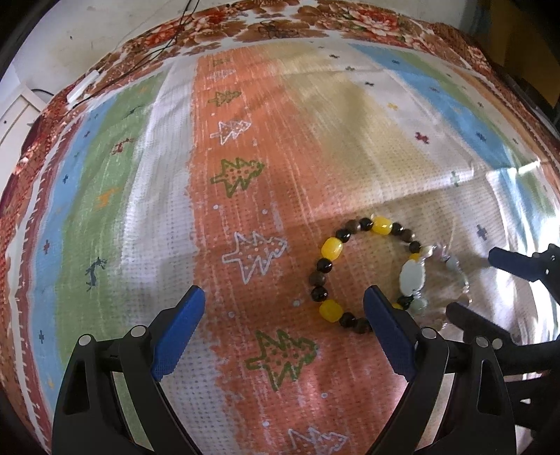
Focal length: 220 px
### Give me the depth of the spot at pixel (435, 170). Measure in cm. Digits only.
16.0

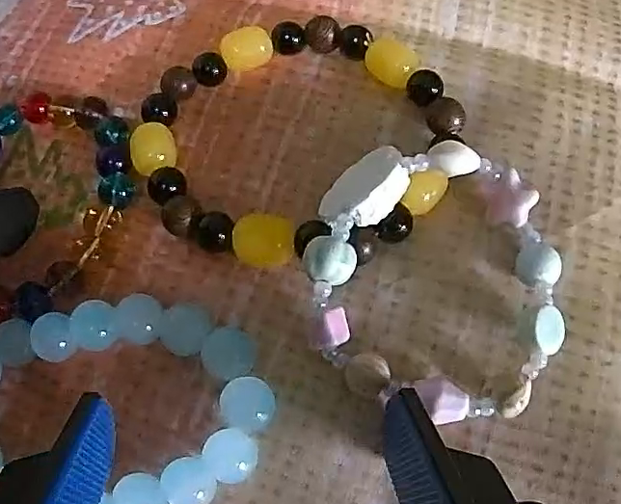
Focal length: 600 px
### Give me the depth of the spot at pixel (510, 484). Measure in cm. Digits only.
11.5

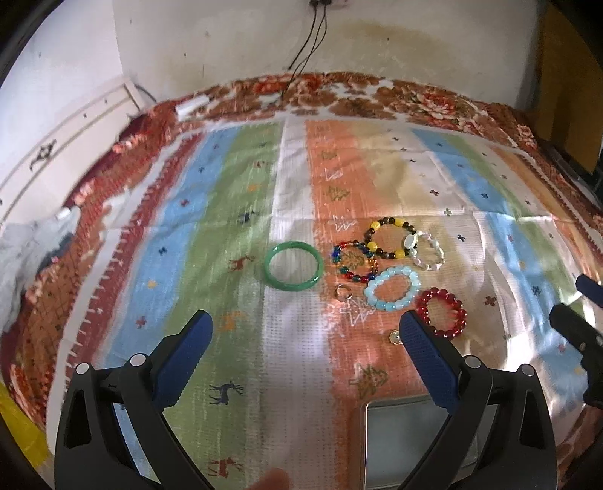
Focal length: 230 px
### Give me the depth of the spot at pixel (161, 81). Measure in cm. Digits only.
72.9

